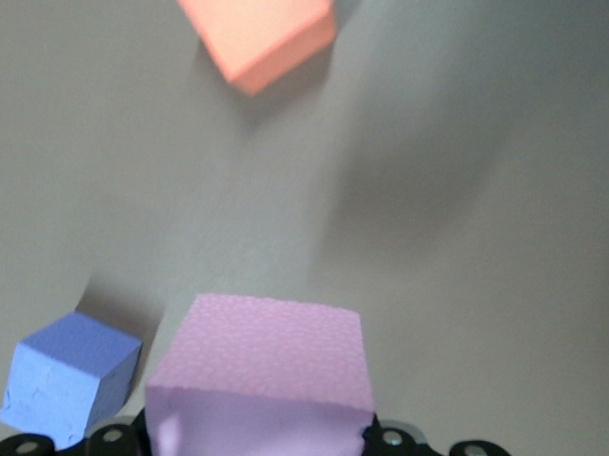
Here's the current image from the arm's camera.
Tell me how far into the scene point (89,110) sits, measured from the camera.
[a] 30.1 cm
[b] 45.1 cm
[a] 30.1 cm
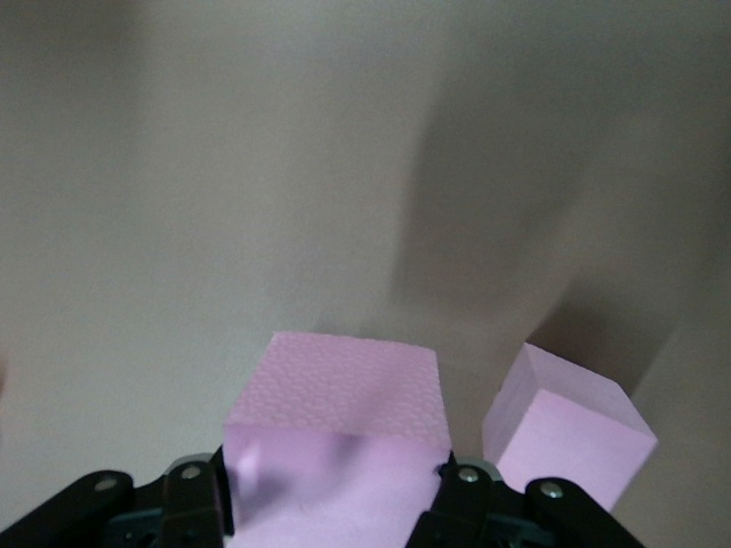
Tell me how far into the scene point (560,38) sits, measured from the camera.
[a] 21.9 cm
[b] 14.9 cm
[a] 21.9 cm
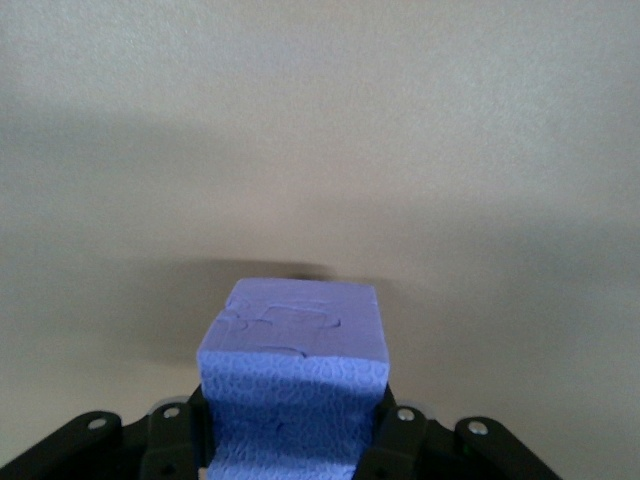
Tell me how far into the scene point (85,423) sits, measured from the camera.
[a] 15.7 cm
[b] 10.5 cm
[c] 7.0 cm
[b] 10.5 cm
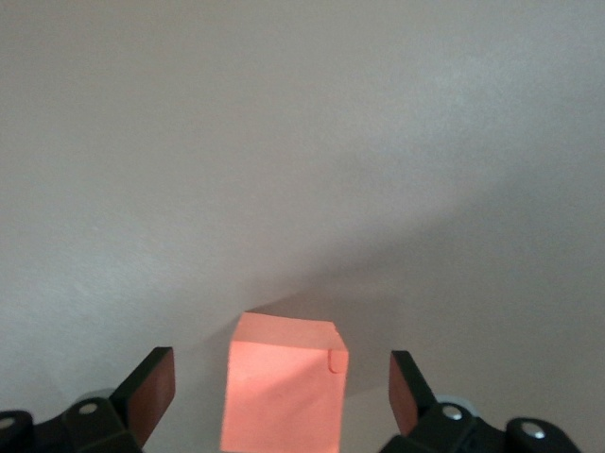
Tell me how far into the scene point (85,154) sits, measured from the camera.
[a] 47.2 cm
[b] 24.0 cm
[b] 24.0 cm
